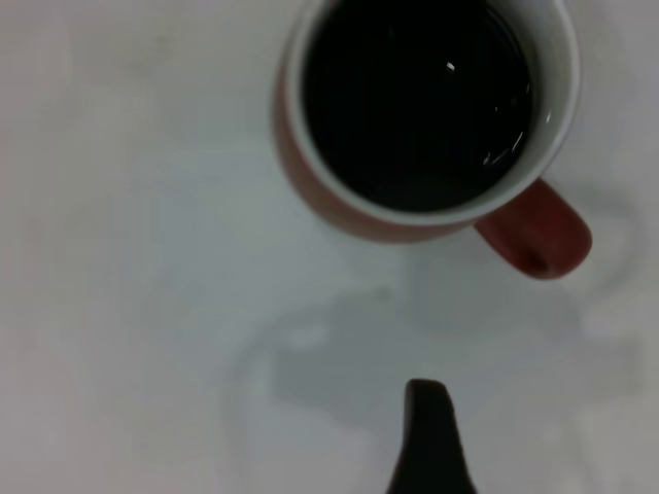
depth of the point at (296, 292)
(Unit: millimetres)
281 millimetres from the camera.
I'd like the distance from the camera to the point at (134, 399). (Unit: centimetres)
Looks like 27.7 centimetres.
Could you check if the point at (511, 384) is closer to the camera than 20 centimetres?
no
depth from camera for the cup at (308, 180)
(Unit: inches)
Roughly 10.8 inches.
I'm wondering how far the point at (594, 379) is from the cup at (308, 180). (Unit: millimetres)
I'd say 159 millimetres.
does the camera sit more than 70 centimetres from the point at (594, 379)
no
